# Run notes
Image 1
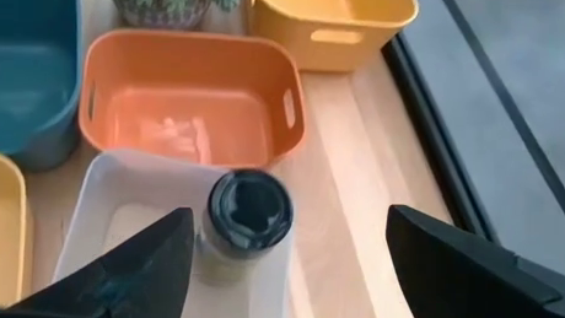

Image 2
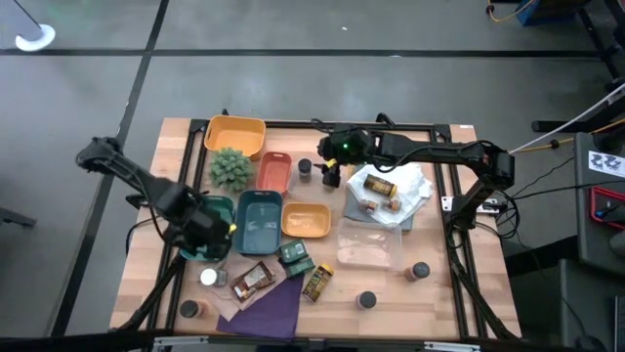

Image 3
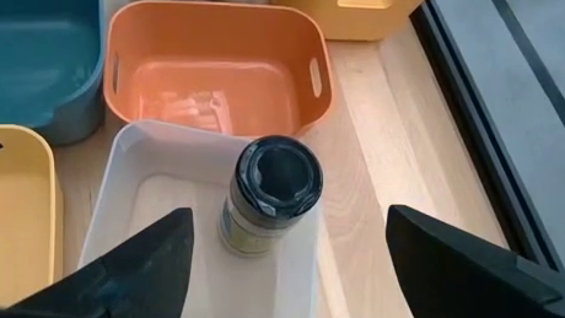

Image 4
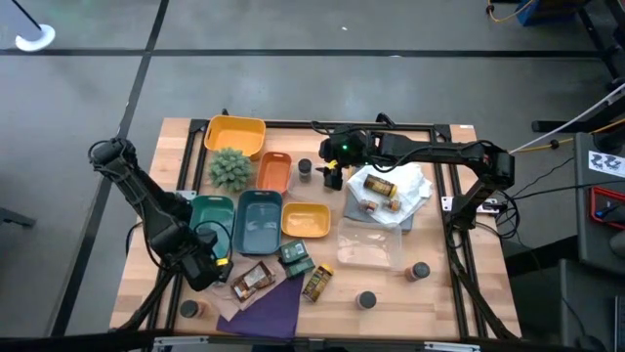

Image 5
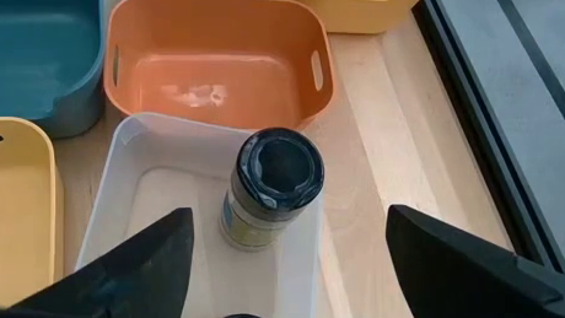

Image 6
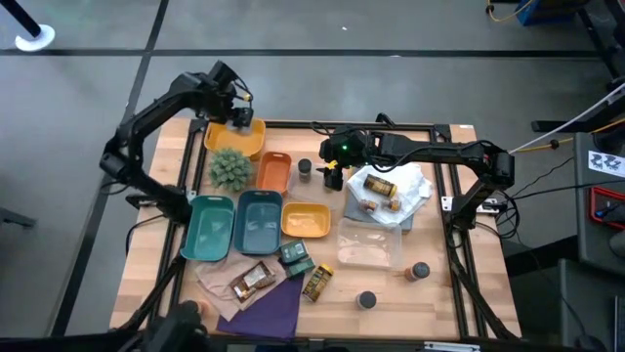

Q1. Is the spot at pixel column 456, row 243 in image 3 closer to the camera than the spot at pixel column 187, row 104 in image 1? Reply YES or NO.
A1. YES

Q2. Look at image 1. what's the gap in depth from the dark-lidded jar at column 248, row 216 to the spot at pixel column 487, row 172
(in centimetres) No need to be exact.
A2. 128 cm

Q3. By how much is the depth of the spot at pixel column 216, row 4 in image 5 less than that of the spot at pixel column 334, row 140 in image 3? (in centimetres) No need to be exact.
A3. 4 cm

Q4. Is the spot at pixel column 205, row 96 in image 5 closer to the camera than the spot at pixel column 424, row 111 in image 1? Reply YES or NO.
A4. YES

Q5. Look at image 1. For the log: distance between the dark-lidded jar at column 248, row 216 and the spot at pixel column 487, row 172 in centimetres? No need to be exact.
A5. 149 cm

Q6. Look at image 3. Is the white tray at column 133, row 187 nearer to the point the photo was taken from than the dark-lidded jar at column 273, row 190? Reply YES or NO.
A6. NO

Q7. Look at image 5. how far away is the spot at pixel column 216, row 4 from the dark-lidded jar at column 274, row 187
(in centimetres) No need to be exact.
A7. 17 cm

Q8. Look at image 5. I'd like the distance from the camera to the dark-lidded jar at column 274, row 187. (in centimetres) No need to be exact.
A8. 19 cm

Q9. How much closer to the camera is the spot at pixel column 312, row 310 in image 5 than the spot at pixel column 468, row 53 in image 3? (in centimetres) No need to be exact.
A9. 132 cm

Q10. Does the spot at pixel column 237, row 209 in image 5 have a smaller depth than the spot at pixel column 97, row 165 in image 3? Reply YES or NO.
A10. YES

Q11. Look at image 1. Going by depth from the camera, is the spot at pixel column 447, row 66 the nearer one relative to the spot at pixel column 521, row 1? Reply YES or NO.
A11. YES

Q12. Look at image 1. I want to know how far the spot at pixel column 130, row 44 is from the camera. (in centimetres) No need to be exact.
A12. 29 cm

